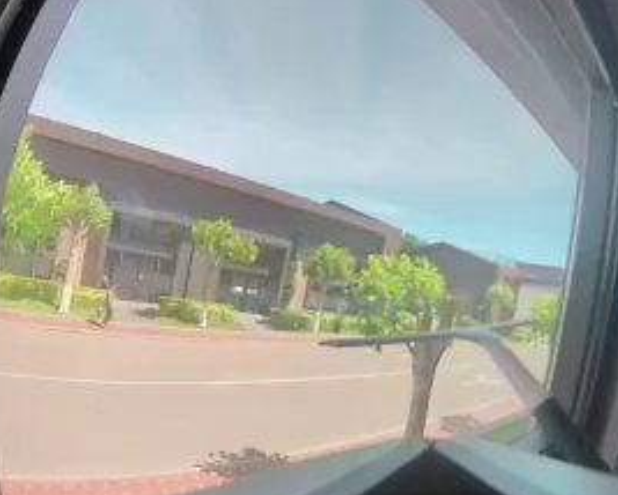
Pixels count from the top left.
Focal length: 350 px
Question: How far does the camera sit from the spot at pixel (596,271)? A rough figure will do. Reply in plain English.
Answer: I'd estimate 485mm.

Question: From the camera's point of view, is the spot at pixel (614,130) or the spot at pixel (346,482) farther away? Reply in plain English.
Answer: That's the spot at pixel (614,130).

Question: Estimate the true distance between the spot at pixel (596,271) and the spot at pixel (614,130). A rough figure will do. Reply in plain English.
Answer: It's about 289mm.

Question: Tell me the distance between the spot at pixel (614,165) and the spot at pixel (346,482). A rough figure will do. Reply in plain English.
Answer: Close to 717mm.

Question: Compute the depth of the spot at pixel (614,165) in camera coordinates. A rough figure will do. Reply in plain English.
Answer: Approximately 483mm.

Question: the depth at the spot at pixel (524,479)? A rough figure will do. Reply in plain English.
Answer: Maybe 62mm.

